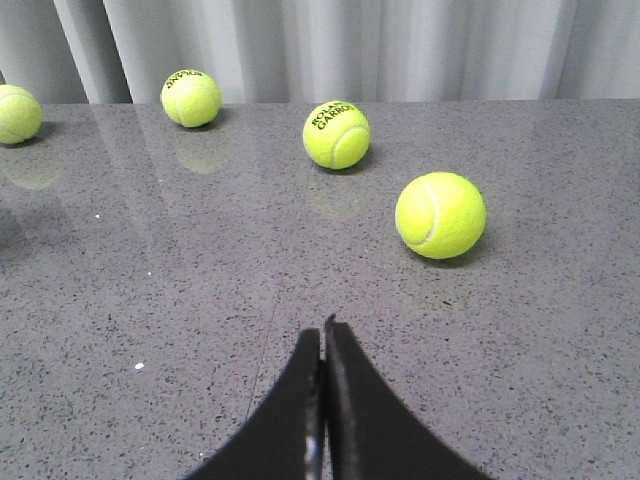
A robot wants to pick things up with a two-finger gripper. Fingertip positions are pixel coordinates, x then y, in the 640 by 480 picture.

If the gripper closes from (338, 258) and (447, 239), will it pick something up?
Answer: No

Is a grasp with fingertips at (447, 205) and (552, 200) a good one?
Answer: No

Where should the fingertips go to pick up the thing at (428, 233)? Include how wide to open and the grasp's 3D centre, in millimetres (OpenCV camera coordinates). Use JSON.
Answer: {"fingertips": [[389, 227], [493, 213]], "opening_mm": 81, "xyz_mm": [94, -6, 374]}

